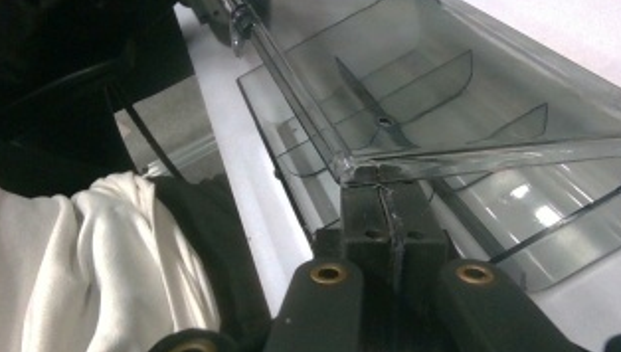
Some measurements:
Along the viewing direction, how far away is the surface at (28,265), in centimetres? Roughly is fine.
23
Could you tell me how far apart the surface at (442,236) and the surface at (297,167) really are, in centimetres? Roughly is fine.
17
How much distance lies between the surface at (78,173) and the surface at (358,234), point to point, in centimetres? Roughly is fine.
40
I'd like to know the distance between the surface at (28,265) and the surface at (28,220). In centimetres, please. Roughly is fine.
4
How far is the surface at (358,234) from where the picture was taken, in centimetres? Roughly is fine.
8
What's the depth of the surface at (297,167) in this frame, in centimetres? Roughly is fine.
25
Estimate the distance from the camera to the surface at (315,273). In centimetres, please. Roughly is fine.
7
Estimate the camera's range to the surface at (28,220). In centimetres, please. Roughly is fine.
26
